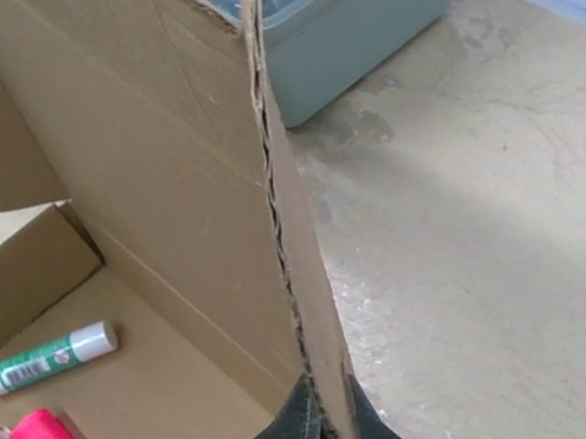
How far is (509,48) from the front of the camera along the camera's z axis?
0.489 meters

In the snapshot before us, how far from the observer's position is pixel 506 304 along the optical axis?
0.362 meters

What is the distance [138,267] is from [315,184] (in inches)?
5.81

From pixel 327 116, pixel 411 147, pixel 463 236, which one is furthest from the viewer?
pixel 327 116

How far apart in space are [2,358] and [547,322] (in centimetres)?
33.3

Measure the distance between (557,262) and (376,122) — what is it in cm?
17.1

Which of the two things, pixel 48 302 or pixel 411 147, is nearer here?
pixel 48 302

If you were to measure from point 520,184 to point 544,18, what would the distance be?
0.574 feet

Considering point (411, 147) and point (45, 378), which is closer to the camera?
point (45, 378)

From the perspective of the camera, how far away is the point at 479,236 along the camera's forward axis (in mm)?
394

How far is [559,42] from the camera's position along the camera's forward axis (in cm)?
48.3

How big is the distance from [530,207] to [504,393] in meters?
0.128

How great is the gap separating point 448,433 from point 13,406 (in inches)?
10.27

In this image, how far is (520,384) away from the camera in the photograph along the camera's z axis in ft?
1.092

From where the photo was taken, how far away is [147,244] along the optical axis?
1.000ft

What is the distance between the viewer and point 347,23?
1.432 feet

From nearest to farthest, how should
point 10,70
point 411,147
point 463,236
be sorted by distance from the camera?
point 10,70
point 463,236
point 411,147

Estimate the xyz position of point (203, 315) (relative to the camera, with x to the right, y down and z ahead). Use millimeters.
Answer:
(-44, 48, 316)

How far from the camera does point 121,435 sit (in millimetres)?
362

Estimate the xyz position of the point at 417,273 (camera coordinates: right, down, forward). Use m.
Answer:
(0.078, 0.034, 0.388)

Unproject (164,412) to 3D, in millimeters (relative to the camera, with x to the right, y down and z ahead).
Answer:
(-74, 112, 366)

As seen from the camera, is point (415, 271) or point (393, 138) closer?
point (415, 271)

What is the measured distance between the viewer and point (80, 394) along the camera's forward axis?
1.266 feet
